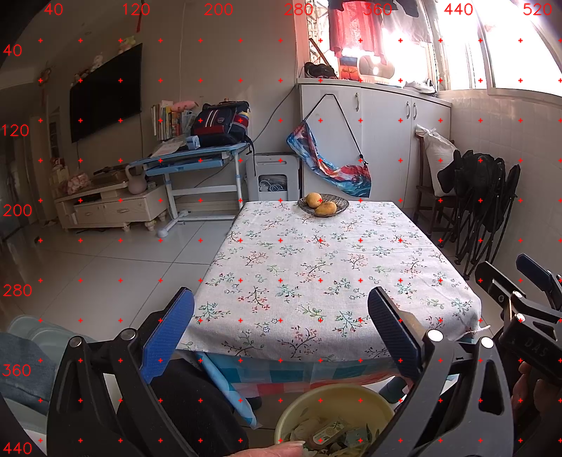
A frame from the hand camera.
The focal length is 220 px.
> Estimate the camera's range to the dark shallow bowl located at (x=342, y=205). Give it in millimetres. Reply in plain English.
The camera sees the dark shallow bowl located at (x=342, y=205) at a depth of 638 mm.
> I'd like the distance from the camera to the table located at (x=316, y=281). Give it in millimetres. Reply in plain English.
The image puts the table located at (x=316, y=281) at a depth of 364 mm.
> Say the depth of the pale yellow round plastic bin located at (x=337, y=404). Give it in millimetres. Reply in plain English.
The pale yellow round plastic bin located at (x=337, y=404) sits 353 mm from the camera.
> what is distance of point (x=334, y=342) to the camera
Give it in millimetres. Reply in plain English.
Seen from the camera, point (x=334, y=342) lies at a depth of 253 mm.
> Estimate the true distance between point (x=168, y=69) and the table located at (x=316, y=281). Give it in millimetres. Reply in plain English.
Point (x=168, y=69) and the table located at (x=316, y=281) are 1961 mm apart.
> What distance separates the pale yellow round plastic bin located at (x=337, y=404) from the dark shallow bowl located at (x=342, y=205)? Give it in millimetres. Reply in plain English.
Measured in 3D, the distance from the pale yellow round plastic bin located at (x=337, y=404) to the dark shallow bowl located at (x=342, y=205) is 546 mm.
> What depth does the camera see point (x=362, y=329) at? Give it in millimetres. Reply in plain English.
The distance from the camera to point (x=362, y=329) is 258 mm.
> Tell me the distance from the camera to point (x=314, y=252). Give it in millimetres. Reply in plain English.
From where the picture was taken, point (x=314, y=252) is about 444 mm away.
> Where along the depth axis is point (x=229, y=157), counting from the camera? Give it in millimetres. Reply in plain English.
Relative to the camera, point (x=229, y=157) sits at a depth of 1361 mm.
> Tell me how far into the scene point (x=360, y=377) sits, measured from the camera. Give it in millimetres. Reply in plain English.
Looking through the camera, point (x=360, y=377) is about 322 mm away.
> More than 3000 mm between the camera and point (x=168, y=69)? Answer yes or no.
No.
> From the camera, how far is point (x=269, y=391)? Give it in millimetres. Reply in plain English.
In this image, the depth of point (x=269, y=391) is roughly 364 mm.
